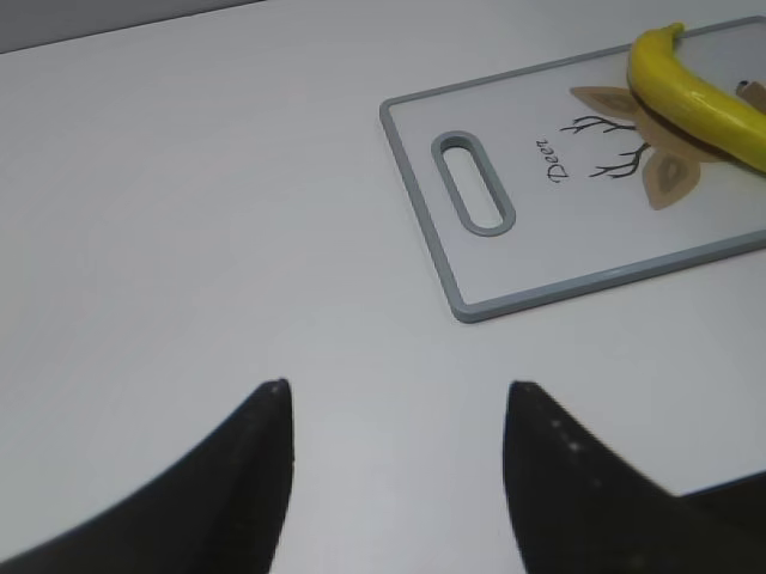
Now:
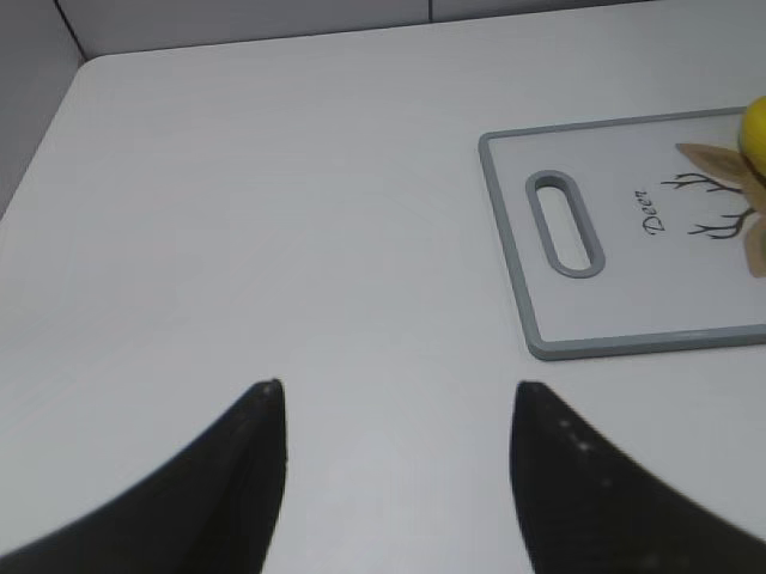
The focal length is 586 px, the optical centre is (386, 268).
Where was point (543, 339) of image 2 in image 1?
[466, 302]
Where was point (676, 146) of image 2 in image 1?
[570, 91]
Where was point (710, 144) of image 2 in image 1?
[601, 84]
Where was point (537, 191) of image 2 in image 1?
[443, 154]
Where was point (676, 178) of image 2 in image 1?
[574, 123]
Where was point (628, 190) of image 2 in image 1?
[530, 141]
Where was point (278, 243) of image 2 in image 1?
[184, 243]
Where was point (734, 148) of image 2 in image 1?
[624, 86]
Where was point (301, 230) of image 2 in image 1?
[207, 226]
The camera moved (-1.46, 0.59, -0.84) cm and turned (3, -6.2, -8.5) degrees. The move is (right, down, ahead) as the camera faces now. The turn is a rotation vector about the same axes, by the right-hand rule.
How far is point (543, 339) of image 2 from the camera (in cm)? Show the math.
Match in image 1: (466, 302)
Lens distortion: small
With the camera's turn undone = (466, 302) rotated by (-3, 6.2, 8.5) degrees = (524, 350)
Shift in x = 524 − 543 = -19 px
Pixels from centre = 524 − 386 = 138 px
Depth = (focal length × move right − pixels from centre × move ahead) / shift = (586 × (-1.46) − 138 × (-0.84)) / (-19) = (-855.56 − (-115.92)) / (-19) = -739.64 / (-19) = 38.9 cm
